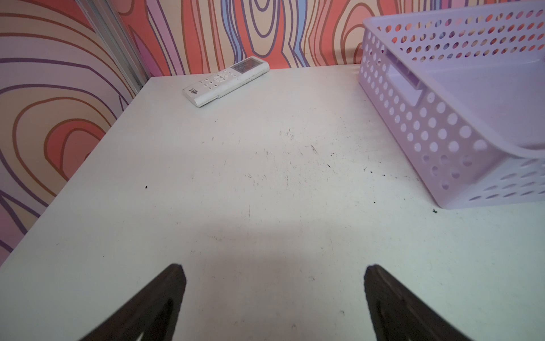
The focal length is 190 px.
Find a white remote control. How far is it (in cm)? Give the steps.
Position in the image: (227, 80)
Edge pixels: (188, 99), (266, 62)
Apparent span = sqrt((266 - 188)**2 + (99 - 62)**2) = 86 px
Physical span ~ 15.5 cm
Depth = focal length * physical span / apparent span = 190 * 15.5 / 86 = 34.2 cm
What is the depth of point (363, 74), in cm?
30.6
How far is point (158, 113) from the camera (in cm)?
31.9
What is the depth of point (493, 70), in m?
0.31
